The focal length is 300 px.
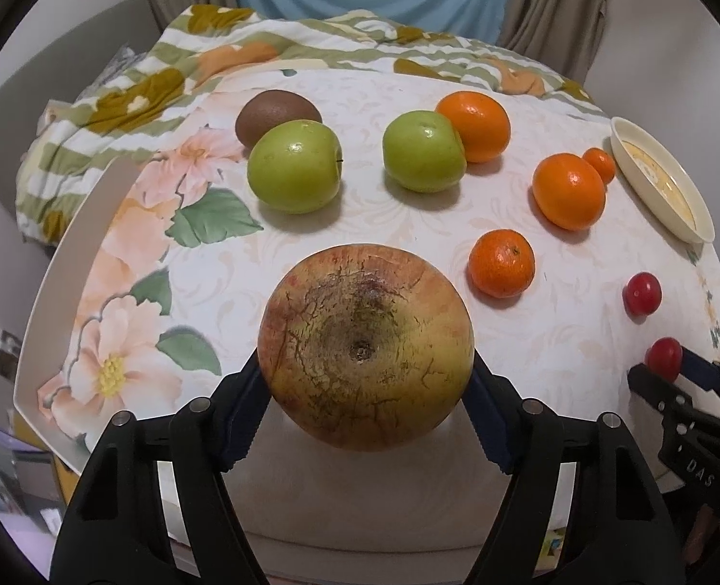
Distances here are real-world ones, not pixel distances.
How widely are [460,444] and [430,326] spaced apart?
0.076 m

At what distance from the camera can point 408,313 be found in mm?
78

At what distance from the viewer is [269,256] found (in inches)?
6.19

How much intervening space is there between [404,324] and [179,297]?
131mm

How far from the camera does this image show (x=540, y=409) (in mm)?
68

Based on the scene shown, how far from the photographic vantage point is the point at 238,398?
0.079 m

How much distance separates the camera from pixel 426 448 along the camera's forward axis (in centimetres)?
11.6

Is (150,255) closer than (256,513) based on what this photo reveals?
No

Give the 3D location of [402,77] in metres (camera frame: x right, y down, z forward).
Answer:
(0.045, -0.231, 0.258)

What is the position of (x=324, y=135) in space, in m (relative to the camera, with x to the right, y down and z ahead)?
(-0.019, -0.082, 0.140)

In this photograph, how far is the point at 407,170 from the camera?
154mm

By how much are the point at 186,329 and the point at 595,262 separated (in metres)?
0.261

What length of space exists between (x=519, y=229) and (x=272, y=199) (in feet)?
0.497

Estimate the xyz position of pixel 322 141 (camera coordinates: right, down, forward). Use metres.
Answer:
(-0.020, -0.077, 0.138)

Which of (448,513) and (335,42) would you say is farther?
(335,42)

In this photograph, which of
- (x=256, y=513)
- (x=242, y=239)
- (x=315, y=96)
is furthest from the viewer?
(x=315, y=96)

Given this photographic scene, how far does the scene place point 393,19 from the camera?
3.126 ft

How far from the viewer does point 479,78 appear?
0.527 metres

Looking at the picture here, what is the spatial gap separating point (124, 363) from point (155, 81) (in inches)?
34.90

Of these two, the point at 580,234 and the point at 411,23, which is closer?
the point at 580,234

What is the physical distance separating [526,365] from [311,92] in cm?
28.7

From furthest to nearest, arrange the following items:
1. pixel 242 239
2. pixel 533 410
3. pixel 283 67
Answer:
1. pixel 283 67
2. pixel 242 239
3. pixel 533 410

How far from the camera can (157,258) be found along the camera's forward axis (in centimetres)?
15.5
